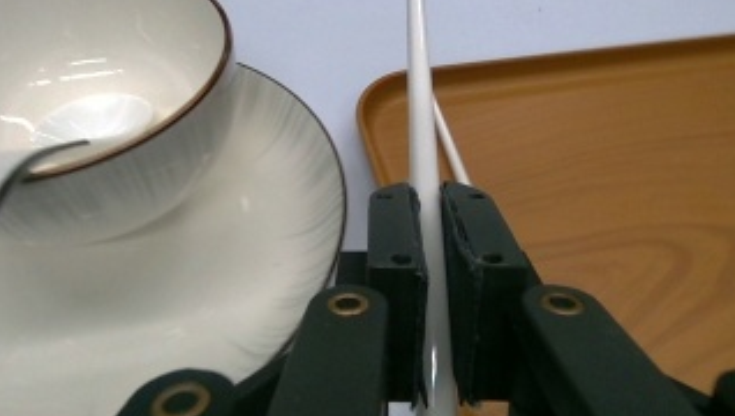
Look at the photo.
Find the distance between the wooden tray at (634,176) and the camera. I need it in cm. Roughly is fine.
23 centimeters.
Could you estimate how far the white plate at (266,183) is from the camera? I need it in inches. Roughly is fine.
8 inches.
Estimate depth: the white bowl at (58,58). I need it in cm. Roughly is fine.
20 centimeters.
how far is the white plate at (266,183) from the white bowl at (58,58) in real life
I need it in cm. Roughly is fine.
9 centimeters.
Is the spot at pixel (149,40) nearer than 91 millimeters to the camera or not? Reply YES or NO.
NO.
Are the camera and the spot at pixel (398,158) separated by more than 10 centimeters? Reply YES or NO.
YES.
